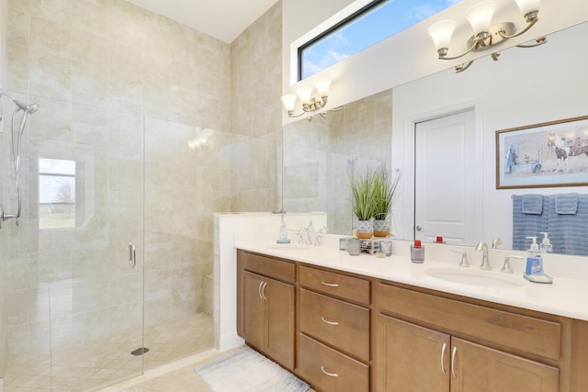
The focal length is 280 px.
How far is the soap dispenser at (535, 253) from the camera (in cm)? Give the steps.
Edges: (534, 236), (533, 275)
Actual span: about 17.2 cm
Span in pixels = sqrt((534 - 533)^2 + (275 - 236)^2) = 39 px
Depth = focal length * actual span / span in pixels = 280 * 17.2 / 39 = 123.5 cm
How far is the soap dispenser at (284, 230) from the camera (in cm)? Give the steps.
Edges: (281, 213), (288, 243)
Actual span: about 27.8 cm
Span in pixels = sqrt((288 - 281)^2 + (243 - 213)^2) = 31 px
Depth = focal length * actual span / span in pixels = 280 * 27.8 / 31 = 251.1 cm
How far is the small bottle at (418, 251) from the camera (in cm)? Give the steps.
Edges: (417, 239), (417, 263)
Actual span: about 14.0 cm
Span in pixels = 263 - 239 = 24 px
Depth = focal length * actual span / span in pixels = 280 * 14.0 / 24 = 163.3 cm
